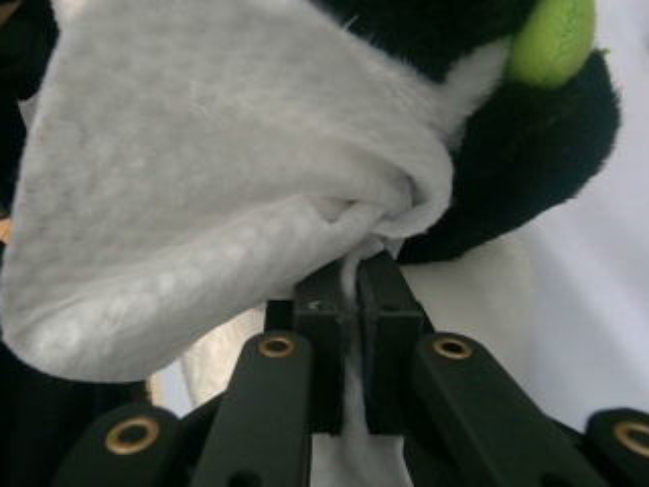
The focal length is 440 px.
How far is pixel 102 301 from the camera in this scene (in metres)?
0.07

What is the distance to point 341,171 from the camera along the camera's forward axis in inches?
3.38

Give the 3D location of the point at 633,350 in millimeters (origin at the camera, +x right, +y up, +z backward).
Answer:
(133, -46, -199)

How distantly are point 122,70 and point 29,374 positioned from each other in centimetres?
30.2

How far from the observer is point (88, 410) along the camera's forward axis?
0.981 ft

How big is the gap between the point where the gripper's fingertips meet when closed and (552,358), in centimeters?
14.1

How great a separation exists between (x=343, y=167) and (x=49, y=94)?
0.165 feet

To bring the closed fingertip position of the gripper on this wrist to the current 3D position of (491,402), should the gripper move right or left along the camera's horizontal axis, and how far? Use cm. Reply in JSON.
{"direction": "right", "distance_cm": 2.1}

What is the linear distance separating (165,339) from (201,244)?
0.062 feet

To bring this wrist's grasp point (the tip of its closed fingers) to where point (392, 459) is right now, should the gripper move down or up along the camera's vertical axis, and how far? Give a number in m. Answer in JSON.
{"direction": "down", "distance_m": 0.034}

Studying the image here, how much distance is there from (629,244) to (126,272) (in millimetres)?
236

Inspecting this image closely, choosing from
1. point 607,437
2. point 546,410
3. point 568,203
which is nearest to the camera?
point 607,437

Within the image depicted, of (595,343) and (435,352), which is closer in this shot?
(435,352)

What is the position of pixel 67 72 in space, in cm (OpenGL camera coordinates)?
(-3.6, 2.4, -5.9)

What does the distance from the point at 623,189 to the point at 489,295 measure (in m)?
0.10

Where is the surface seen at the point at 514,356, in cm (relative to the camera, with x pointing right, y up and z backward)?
(8.4, -5.0, -20.2)

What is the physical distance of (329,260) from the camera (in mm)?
93

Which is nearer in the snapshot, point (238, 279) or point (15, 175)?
point (238, 279)

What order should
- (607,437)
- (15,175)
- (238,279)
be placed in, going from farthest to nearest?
(15,175)
(238,279)
(607,437)

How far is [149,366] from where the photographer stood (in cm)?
8.2

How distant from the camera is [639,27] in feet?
0.99

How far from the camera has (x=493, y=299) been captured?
0.21 metres

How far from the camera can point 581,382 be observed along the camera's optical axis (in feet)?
0.64

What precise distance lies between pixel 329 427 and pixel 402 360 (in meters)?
0.02

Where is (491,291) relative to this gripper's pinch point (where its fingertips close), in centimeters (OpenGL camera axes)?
(7.6, -1.5, -9.6)

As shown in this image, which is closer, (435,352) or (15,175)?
(435,352)

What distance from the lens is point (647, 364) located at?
0.20m
